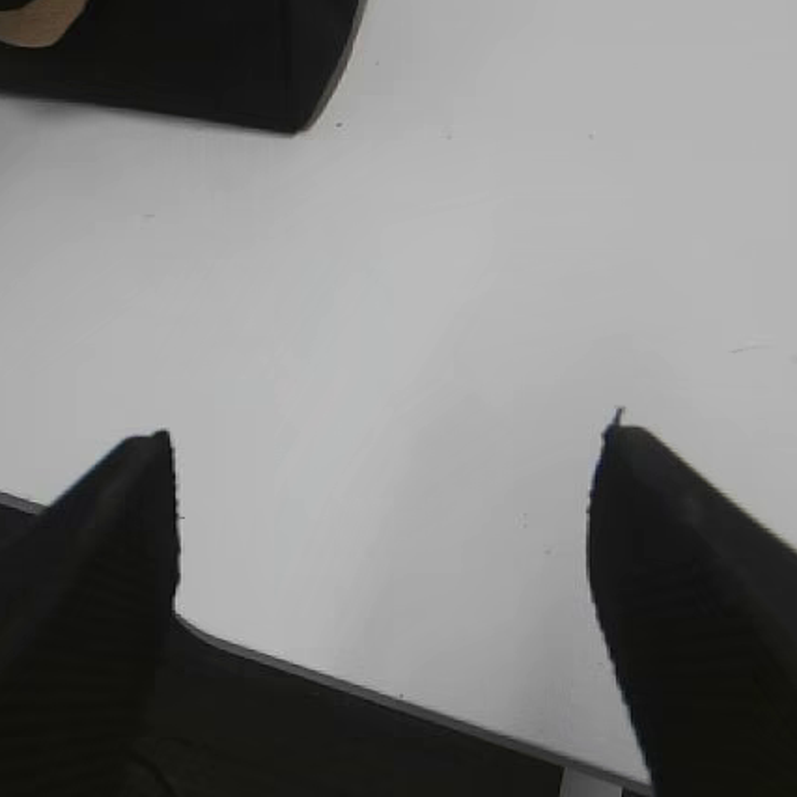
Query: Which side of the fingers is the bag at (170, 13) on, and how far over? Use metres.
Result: It's 0.090 metres left.
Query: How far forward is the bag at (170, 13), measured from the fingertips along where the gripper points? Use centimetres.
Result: About 32.6 centimetres along the axis.
